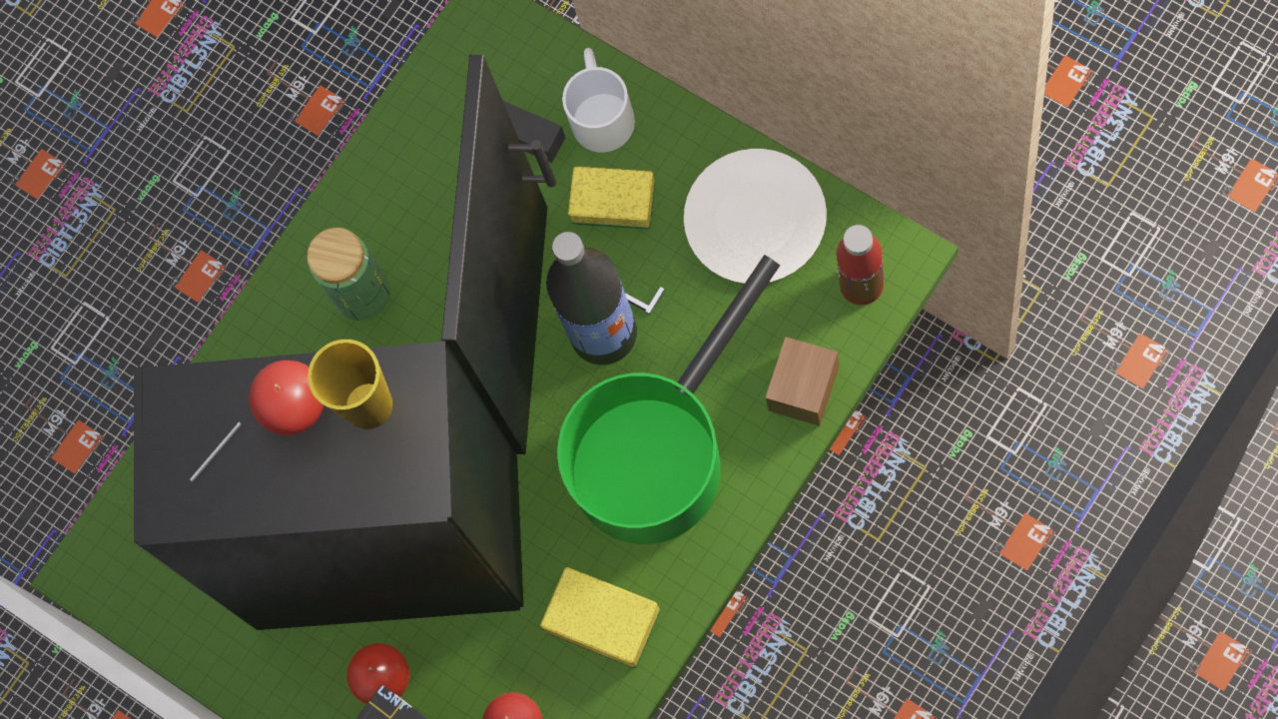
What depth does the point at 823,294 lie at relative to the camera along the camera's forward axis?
285.6cm

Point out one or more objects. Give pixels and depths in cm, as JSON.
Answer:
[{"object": "sponge", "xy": [611, 198], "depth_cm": 288.0}, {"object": "bottle", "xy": [860, 266], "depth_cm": 273.2}]

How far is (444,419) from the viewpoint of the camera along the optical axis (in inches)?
94.30

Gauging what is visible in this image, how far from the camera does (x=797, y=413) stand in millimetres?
2794

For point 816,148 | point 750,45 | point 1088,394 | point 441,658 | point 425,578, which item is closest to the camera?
point 425,578

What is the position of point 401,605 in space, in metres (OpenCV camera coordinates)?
(-0.252, 0.262, 2.731)

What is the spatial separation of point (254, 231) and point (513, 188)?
4.037 feet

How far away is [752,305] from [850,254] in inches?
4.67

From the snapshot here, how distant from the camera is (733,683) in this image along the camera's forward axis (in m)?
3.57

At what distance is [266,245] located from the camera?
3.83 metres

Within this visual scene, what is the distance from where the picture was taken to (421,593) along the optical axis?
267.7 centimetres

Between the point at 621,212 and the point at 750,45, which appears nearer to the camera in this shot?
the point at 621,212

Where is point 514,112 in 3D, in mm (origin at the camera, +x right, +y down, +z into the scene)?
(-141, -281, 2918)

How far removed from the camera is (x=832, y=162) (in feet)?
10.95

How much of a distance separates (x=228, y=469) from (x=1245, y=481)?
1698 mm

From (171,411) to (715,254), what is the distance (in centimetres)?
70.9

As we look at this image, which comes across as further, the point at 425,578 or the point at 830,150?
the point at 830,150

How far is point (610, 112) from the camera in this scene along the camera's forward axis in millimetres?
2940
